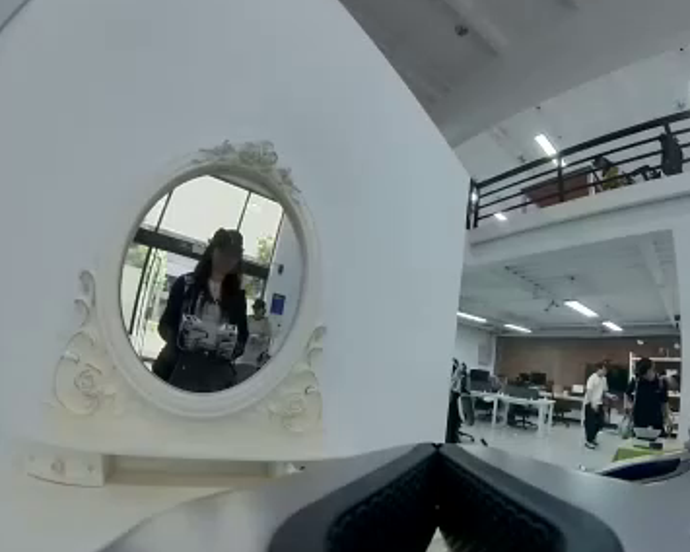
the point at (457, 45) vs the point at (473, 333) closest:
the point at (457, 45)
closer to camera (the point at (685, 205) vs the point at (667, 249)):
the point at (685, 205)
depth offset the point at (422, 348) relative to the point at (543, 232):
-1.71 m
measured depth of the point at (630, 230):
1.81 m
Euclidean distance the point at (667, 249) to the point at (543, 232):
1.47 m
